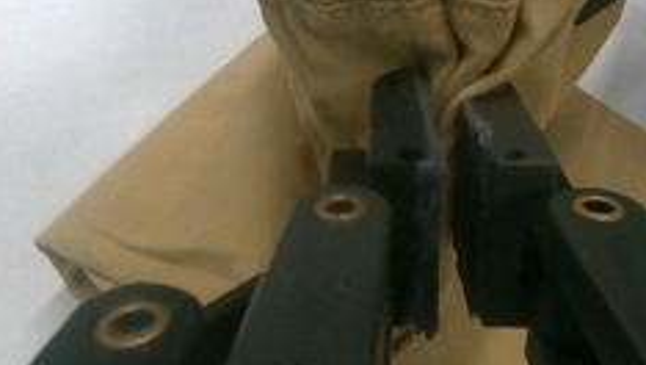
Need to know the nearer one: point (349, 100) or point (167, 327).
It looks like point (167, 327) is nearer.
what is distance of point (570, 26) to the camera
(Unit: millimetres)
It's roughly 107 mm from the lens.
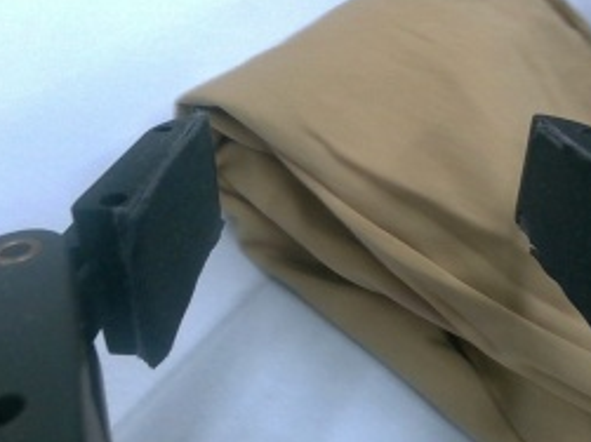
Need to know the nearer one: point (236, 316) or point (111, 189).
It looks like point (111, 189) is nearer.
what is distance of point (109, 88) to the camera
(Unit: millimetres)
It's roughly 176 mm from the lens.
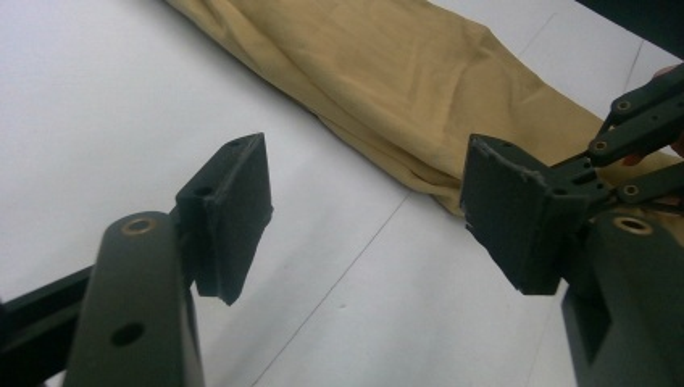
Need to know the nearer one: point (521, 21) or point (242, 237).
It looks like point (242, 237) is nearer.
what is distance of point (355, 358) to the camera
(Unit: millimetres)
It's roughly 142 mm from the lens.
